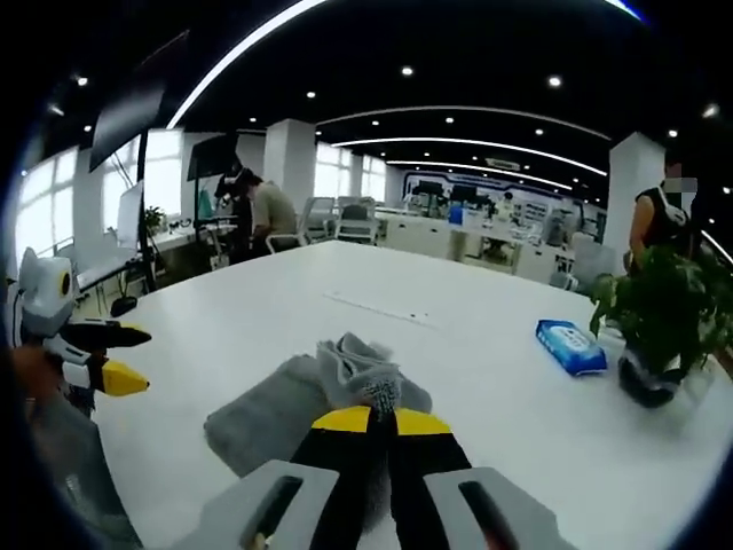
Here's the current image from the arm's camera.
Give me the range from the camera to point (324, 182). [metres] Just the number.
5.00
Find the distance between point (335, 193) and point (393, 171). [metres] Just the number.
1.63
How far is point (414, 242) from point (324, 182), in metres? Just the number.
3.41
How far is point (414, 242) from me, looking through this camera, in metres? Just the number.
2.68
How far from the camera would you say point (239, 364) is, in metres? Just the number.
0.31
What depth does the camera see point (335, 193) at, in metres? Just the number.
5.25
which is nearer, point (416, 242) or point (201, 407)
point (201, 407)
